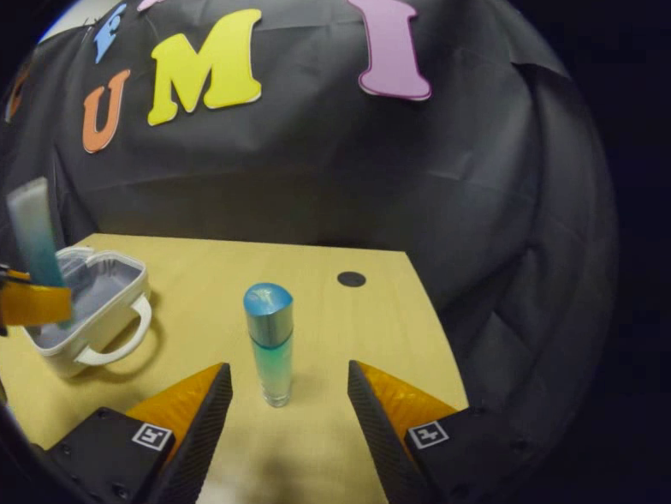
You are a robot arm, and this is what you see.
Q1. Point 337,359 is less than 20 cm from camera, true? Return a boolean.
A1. False

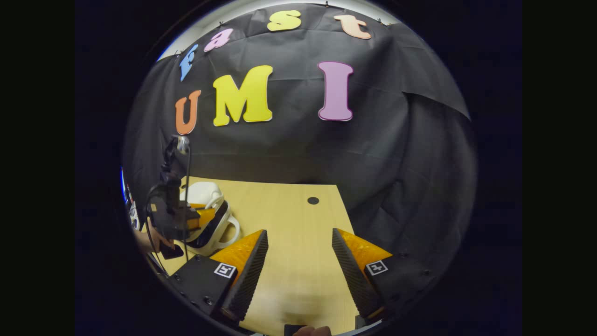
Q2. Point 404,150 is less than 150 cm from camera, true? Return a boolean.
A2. True

